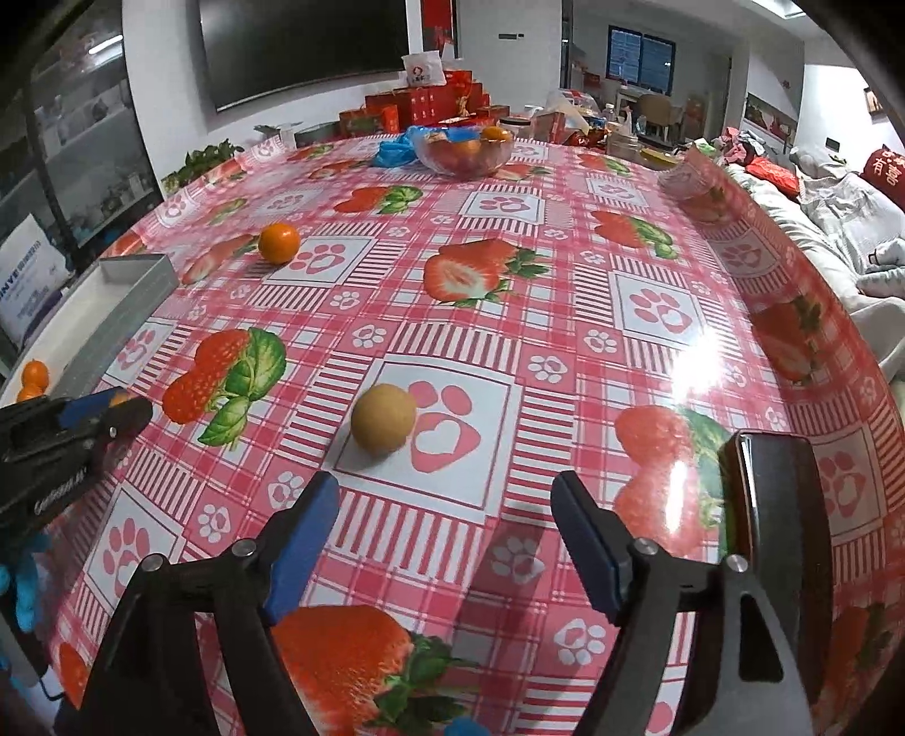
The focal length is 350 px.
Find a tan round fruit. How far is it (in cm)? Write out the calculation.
Location: (383, 419)
Opposite edges: (366, 451), (399, 386)
Apparent size = √((399 − 366)² + (451 − 386)²) = 73 px
True size ≈ 2.8 cm
Depth = focal length × true size / apparent size = 350 × 2.8 / 73 = 13.4 cm
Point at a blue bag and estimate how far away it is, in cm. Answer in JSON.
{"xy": [396, 150], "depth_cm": 38.4}
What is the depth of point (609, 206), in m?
0.303
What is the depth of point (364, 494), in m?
0.131
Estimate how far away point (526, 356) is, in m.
0.175
